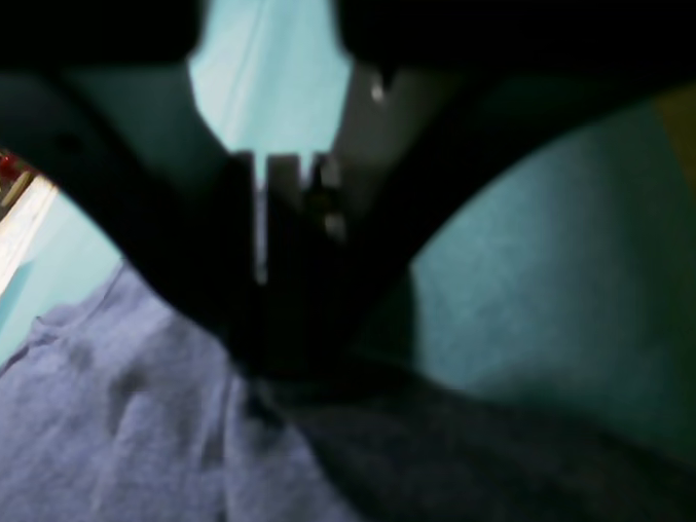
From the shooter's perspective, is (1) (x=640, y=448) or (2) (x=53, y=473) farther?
(2) (x=53, y=473)

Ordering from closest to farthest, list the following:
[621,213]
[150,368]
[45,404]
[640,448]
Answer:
[640,448], [621,213], [150,368], [45,404]

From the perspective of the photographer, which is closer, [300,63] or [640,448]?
[640,448]

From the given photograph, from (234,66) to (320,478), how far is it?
35.8 cm

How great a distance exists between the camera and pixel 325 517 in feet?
0.36

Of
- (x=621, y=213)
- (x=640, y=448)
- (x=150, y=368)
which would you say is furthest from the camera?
(x=150, y=368)

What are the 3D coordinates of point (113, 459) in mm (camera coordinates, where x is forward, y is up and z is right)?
(179, -70, -82)

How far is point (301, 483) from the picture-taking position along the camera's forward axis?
118mm

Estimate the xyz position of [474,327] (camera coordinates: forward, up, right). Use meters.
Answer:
(0.124, -0.015, 0.027)

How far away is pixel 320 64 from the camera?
28.1cm

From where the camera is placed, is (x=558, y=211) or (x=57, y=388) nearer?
(x=558, y=211)

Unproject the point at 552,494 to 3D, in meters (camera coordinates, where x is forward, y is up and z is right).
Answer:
(0.094, -0.039, 0.033)

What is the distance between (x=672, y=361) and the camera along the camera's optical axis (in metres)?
0.10

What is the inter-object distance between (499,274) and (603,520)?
0.178 ft

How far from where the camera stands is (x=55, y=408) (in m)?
0.27

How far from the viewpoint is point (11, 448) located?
0.922 ft

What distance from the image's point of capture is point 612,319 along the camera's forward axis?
4.21 inches

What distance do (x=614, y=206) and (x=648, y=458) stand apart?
0.173 ft

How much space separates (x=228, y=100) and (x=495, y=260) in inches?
11.34

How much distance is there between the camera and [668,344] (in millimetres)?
100

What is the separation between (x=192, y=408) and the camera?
0.17 m

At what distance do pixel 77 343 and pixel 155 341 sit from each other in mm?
112

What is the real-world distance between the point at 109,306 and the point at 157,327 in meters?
0.09
